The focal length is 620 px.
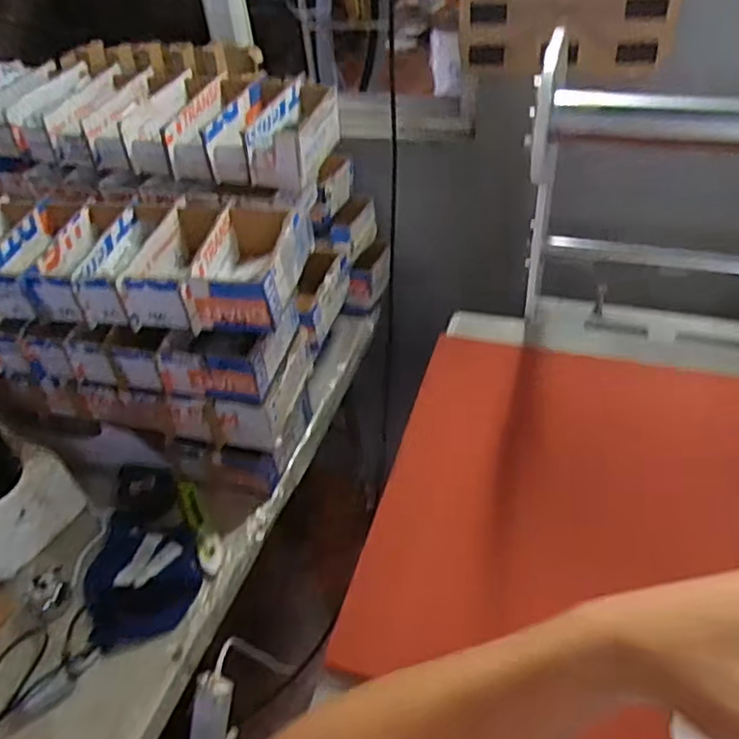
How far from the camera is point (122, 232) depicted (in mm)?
786

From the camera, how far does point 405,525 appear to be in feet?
2.08

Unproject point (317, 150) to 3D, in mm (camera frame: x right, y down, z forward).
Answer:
(-70, -295, 830)

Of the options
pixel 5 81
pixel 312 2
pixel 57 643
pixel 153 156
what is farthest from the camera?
pixel 312 2

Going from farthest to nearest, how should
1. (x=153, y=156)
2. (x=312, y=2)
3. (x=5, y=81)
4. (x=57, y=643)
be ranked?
1. (x=312, y=2)
2. (x=5, y=81)
3. (x=153, y=156)
4. (x=57, y=643)

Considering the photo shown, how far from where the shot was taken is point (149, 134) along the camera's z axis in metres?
0.84

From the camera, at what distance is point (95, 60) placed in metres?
0.98

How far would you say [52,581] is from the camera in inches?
29.97

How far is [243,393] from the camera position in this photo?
0.73 meters

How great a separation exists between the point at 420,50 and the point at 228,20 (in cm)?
33.2

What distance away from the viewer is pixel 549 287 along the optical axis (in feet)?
3.61

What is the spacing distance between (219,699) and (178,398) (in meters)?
0.37

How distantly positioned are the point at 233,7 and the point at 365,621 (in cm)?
97.2

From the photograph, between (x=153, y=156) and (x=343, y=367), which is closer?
(x=153, y=156)

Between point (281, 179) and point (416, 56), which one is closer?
point (281, 179)

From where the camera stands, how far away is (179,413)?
80.9 cm

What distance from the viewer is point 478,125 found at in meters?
1.00

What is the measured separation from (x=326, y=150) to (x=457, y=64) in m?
0.27

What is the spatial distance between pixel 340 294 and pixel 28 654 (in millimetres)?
628

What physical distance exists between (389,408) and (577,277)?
16.42 inches

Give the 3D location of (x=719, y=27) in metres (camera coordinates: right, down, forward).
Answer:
(0.457, -0.447, 0.805)

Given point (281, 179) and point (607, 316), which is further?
point (607, 316)

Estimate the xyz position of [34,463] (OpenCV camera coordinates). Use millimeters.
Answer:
(-423, 119, 777)
